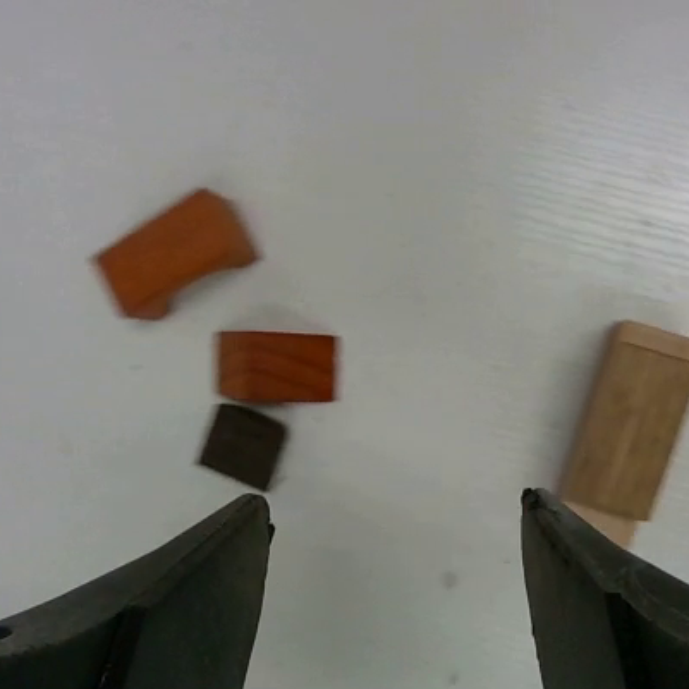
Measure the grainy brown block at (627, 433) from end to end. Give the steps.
True size: about 7.1 cm
Endpoints: (601, 514), (663, 329)
Size in pixels = sqrt((663 - 601)^2 + (514 - 329)^2) = 195 px
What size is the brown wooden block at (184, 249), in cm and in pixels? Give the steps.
True size: about 6.1 cm
Endpoints: (113, 292), (237, 219)
Size in pixels = sqrt((237 - 113)^2 + (292 - 219)^2) = 144 px
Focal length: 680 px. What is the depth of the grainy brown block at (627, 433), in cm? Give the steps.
Distance from the camera = focal length * true size / size in pixels = 680 * 7.1 / 195 = 24.8 cm
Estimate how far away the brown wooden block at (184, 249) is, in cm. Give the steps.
Distance from the camera = focal length * true size / size in pixels = 680 * 6.1 / 144 = 28.8 cm
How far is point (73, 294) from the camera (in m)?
0.321
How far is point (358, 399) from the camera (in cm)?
30.2
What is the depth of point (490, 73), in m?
0.280
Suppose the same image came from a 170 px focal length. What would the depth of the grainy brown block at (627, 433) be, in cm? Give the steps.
Distance from the camera = focal length * true size / size in pixels = 170 * 7.1 / 195 = 6.2 cm
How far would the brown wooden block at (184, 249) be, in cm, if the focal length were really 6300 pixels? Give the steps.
Distance from the camera = focal length * true size / size in pixels = 6300 * 6.1 / 144 = 266.9 cm
